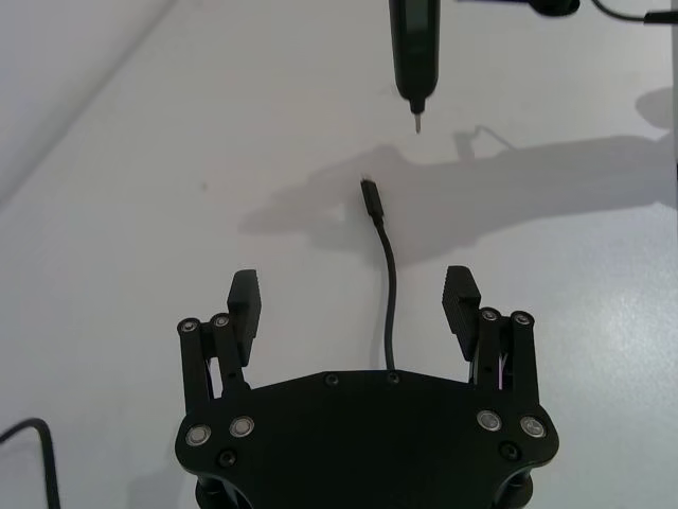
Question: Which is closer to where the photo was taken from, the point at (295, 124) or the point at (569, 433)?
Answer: The point at (569, 433)

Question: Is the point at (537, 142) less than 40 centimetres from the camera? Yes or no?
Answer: Yes

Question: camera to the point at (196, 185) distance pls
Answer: ~36.2 centimetres

